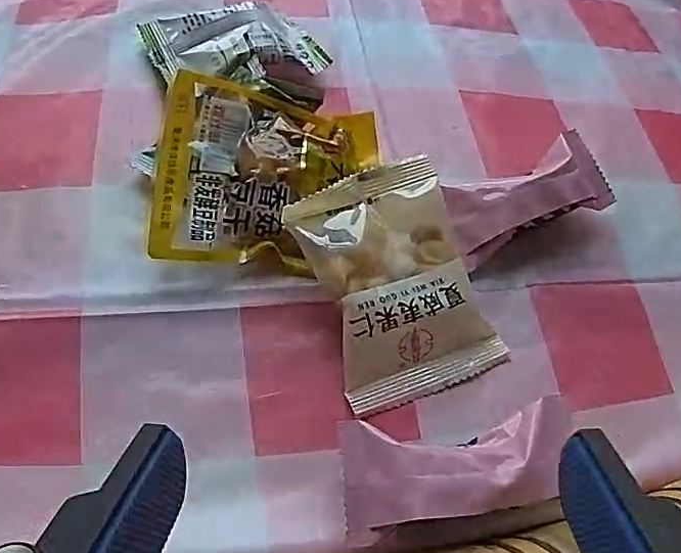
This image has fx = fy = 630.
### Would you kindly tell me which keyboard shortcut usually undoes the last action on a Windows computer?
Ctrl+Z

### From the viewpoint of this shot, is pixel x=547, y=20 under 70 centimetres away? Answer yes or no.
Yes.

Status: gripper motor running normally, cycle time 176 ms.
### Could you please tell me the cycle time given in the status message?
176 ms

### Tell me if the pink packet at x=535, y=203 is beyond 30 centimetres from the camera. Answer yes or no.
No.

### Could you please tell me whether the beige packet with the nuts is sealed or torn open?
Sealed

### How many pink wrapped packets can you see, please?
Two

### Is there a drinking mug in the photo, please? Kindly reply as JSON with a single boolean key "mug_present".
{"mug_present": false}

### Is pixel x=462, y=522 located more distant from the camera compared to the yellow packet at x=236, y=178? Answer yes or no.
No.

